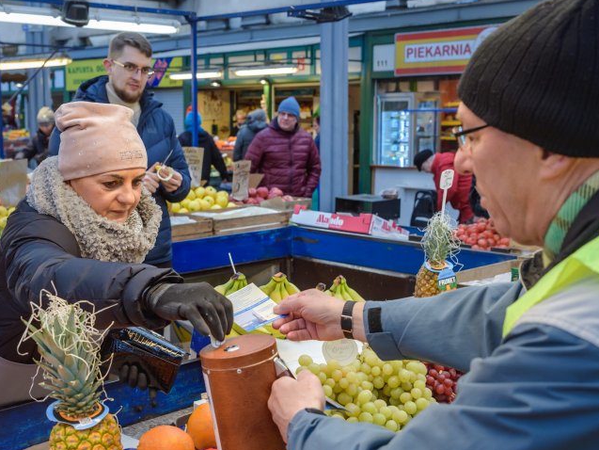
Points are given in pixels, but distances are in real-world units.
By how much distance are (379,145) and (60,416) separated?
11.7 meters

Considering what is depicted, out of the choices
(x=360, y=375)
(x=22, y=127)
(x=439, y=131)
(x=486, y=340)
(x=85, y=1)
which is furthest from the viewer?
(x=22, y=127)

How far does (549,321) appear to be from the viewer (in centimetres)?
91

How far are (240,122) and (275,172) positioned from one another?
7.88 metres

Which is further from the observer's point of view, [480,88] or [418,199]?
[418,199]

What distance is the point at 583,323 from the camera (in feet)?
2.91

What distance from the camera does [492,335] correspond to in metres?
1.52

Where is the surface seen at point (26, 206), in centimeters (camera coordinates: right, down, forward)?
(-80, -5, 209)

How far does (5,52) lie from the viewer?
15.1 m

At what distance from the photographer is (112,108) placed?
7.13 feet

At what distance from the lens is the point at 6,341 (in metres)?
2.06

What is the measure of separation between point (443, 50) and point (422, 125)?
1274 millimetres

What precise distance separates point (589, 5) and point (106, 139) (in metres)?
1.40

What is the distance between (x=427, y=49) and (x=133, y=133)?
10.2 m

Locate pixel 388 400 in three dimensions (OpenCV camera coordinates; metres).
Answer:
(0.26, 0.50, 2.11)

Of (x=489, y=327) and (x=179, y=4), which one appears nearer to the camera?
(x=489, y=327)

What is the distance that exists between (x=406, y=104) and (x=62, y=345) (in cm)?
1140

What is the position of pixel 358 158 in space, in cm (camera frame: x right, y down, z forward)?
(109, -123, 1359)

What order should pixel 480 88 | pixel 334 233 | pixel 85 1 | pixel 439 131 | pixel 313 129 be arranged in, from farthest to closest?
pixel 313 129, pixel 439 131, pixel 85 1, pixel 334 233, pixel 480 88

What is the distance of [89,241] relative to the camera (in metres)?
2.03

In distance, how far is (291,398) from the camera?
1.26m

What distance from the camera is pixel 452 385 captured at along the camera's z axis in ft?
7.41

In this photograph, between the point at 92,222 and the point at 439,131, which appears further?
the point at 439,131
